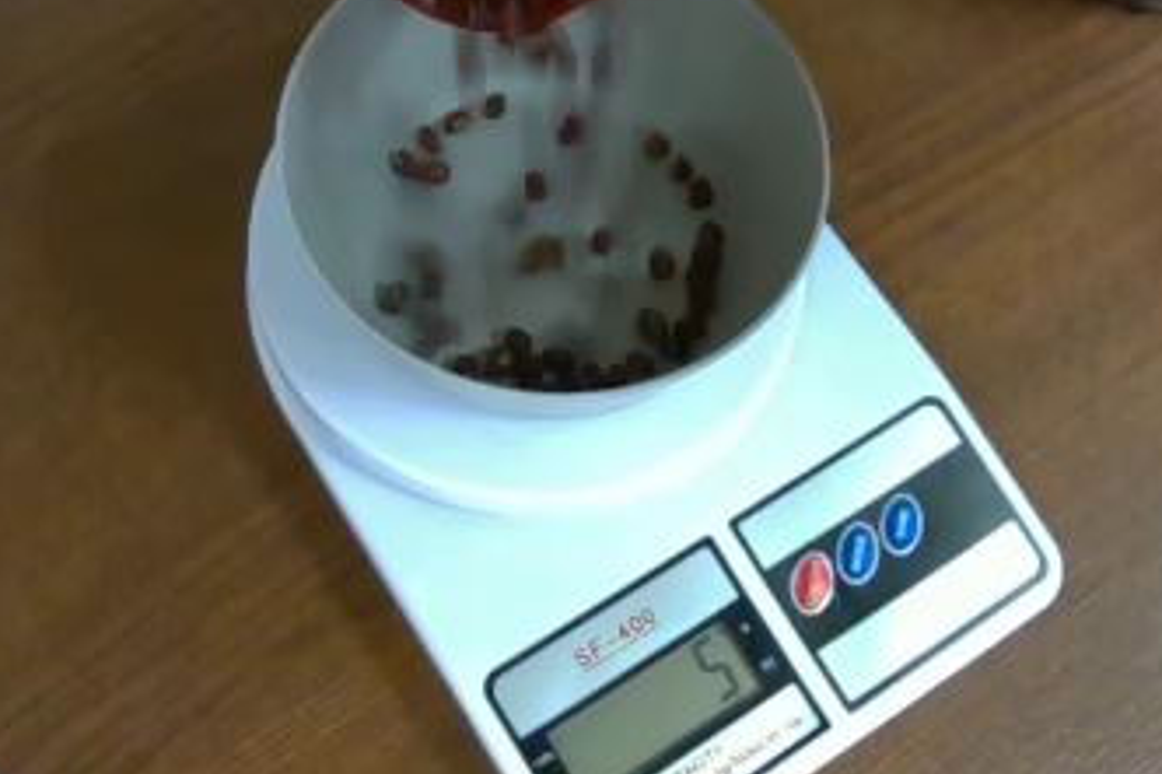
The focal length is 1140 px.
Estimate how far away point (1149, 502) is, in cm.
32.0
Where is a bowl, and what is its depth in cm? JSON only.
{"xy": [684, 64], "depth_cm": 28.1}
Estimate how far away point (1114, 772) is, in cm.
29.6
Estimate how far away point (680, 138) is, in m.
0.291
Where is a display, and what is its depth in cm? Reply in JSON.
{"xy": [677, 695], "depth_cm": 27.7}
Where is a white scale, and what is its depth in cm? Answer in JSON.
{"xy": [705, 569], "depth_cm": 28.5}
